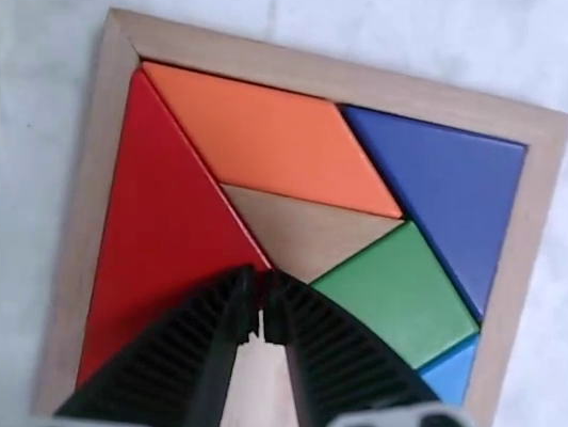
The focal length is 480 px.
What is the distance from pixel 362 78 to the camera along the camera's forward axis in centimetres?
12.0

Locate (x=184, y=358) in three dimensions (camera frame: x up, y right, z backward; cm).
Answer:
(-2.8, -1.9, -9.3)

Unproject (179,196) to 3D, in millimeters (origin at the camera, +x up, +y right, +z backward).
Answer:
(4, -27, -122)

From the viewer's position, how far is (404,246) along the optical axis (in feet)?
0.411

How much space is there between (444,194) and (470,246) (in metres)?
0.015

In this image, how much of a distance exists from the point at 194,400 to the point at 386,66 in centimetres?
9.3

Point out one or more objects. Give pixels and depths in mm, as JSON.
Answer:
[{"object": "small blue triangle", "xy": [452, 373], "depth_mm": 131}, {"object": "red triangle", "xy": [162, 221], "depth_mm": 123}, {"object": "wood-coloured triangle", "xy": [307, 230], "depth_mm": 124}, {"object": "green square", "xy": [396, 295], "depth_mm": 127}, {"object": "square wooden tray", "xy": [327, 70], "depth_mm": 120}, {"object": "orange parallelogram", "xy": [269, 140], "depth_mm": 121}]

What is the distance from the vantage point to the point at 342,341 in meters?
0.099

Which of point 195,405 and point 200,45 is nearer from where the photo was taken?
point 195,405

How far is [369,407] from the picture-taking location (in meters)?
0.083

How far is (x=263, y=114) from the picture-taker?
4.73 inches

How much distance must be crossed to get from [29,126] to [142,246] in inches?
1.75

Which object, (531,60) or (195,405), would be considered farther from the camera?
(531,60)

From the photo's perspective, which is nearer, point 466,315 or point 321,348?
point 321,348

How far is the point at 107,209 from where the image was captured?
124 mm

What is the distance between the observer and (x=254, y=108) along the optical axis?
12.0cm

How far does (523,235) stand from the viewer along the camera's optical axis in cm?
12.6
